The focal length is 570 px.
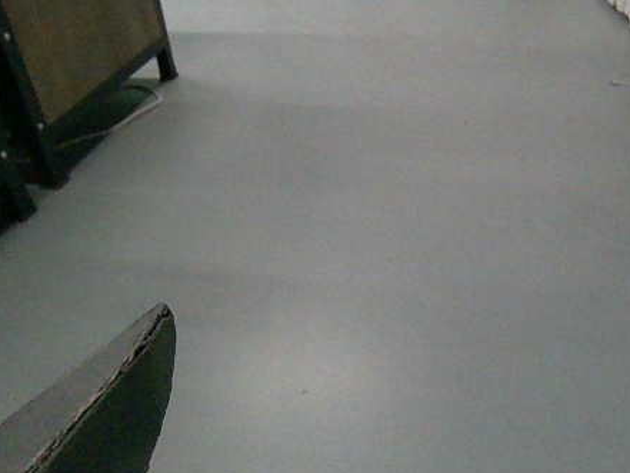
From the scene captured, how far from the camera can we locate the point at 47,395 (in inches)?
3.13

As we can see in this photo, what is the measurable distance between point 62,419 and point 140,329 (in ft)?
0.064

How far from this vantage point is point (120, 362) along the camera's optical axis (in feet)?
0.277

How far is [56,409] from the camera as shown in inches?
3.00

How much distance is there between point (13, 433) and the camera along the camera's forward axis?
2.87 inches

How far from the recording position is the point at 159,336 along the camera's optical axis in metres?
0.093

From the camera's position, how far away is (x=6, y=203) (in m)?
1.213

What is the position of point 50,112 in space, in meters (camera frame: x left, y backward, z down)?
(0.584, -1.291, -0.277)

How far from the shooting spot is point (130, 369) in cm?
8.5

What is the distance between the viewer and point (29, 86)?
122.5 cm

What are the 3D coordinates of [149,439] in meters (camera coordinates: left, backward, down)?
(0.026, -0.093, 0.031)
